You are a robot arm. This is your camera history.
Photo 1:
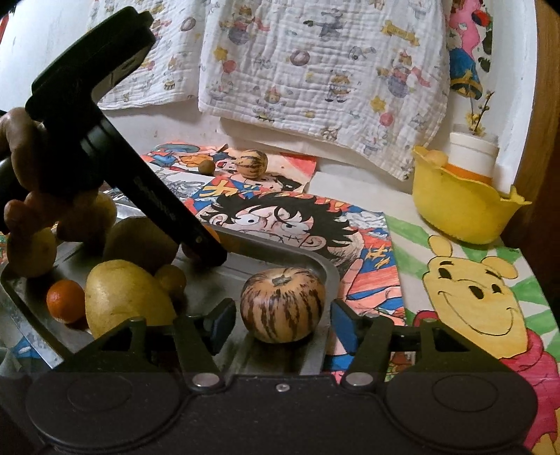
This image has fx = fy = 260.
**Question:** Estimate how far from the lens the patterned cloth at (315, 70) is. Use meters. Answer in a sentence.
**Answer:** The camera is 0.399 meters from the patterned cloth at (315, 70).

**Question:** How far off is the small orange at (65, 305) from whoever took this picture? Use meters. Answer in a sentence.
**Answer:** It's roughly 0.129 meters from the lens.

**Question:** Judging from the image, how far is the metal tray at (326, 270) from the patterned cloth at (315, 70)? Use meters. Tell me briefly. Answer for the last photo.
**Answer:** ~0.377 meters

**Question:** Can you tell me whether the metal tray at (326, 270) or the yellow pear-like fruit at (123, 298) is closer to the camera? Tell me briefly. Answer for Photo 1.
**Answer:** The yellow pear-like fruit, I think.

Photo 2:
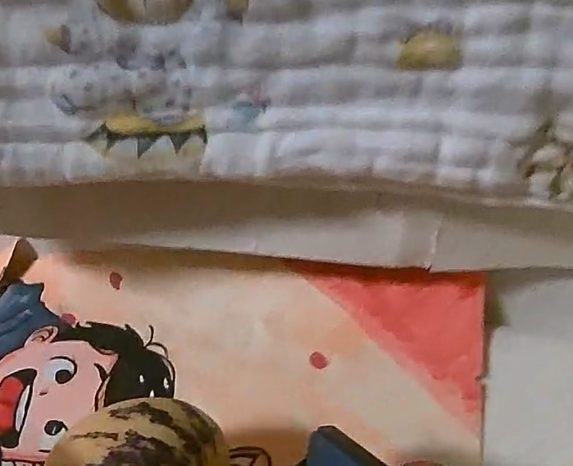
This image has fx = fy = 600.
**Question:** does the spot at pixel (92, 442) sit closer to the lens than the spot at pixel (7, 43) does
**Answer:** Yep.

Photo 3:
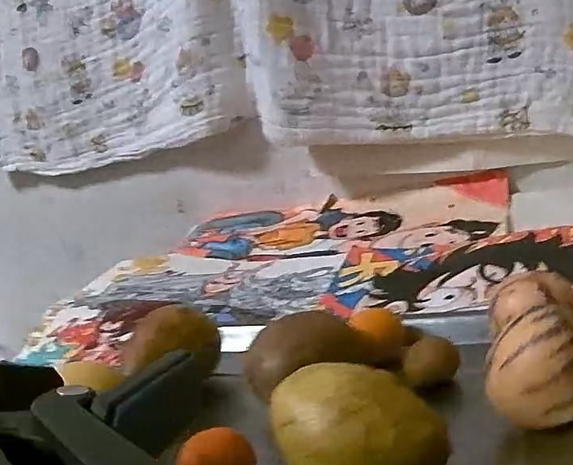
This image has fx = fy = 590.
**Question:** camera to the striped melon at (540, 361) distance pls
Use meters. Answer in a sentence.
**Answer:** It's about 0.224 meters away.

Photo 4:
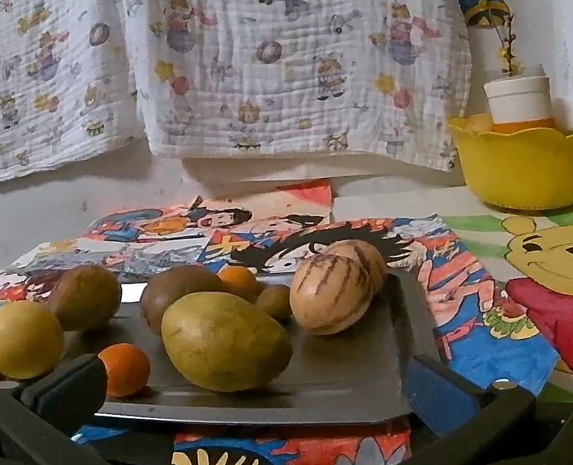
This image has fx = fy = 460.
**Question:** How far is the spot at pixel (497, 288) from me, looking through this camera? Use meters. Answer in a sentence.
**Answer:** It's roughly 0.276 meters from the lens.

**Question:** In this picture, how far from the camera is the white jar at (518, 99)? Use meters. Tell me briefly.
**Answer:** Estimated at 0.462 meters.

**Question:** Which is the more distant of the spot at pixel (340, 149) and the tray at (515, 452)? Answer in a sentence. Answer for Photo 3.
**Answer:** The farther one is the spot at pixel (340, 149).

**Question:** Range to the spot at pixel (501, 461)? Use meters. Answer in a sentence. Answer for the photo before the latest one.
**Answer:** The depth is 0.228 meters.

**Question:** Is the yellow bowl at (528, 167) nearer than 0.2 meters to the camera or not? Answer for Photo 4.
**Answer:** Nope.

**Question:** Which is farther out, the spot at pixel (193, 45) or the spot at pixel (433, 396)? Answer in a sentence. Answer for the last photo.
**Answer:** I'd go with the spot at pixel (193, 45).

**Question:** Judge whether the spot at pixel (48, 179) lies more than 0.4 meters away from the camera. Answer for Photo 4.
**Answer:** Yep.

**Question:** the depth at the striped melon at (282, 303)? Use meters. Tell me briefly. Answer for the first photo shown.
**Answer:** 0.125 meters from the camera.

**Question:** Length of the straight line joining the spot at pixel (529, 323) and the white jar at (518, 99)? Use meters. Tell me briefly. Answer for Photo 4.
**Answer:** Straight line: 0.345 meters.

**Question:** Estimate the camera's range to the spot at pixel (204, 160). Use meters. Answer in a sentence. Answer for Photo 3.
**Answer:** The spot at pixel (204, 160) sits about 0.755 meters away.

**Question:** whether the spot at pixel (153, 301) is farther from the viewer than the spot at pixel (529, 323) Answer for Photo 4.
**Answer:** Yep.

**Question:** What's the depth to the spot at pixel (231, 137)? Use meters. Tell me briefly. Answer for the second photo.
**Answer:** Estimated at 0.179 meters.

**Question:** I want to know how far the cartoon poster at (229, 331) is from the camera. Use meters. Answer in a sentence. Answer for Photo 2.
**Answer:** It's about 0.234 meters away.

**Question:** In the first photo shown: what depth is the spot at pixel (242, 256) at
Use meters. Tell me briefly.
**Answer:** Looks like 0.250 meters.

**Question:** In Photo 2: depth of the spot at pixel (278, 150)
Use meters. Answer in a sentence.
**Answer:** I'd say 0.179 meters.

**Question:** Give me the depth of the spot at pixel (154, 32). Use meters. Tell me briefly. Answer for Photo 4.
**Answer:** Maybe 0.578 meters.

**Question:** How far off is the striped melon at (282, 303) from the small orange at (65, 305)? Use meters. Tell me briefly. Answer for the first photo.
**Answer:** Best guess: 0.151 meters.

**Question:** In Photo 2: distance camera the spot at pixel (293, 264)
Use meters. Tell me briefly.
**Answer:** Approximately 0.240 meters.

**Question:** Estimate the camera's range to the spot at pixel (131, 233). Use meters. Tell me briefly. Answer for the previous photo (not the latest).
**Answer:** About 0.840 meters.

